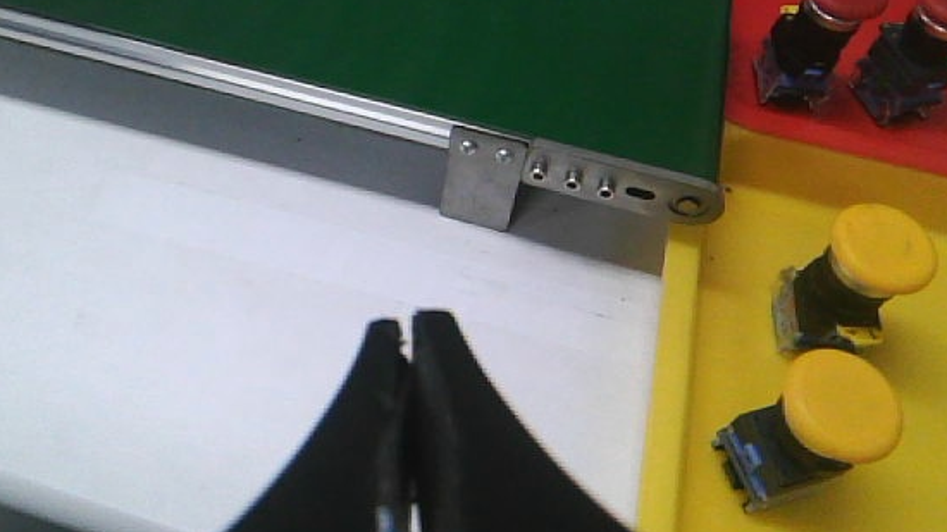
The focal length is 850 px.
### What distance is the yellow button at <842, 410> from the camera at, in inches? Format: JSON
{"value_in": 11.1}

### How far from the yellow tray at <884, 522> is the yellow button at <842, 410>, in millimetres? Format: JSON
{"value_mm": 90}

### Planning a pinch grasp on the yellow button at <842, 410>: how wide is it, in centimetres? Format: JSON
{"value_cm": 3.7}

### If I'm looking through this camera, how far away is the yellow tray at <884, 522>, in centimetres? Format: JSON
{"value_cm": 33.4}

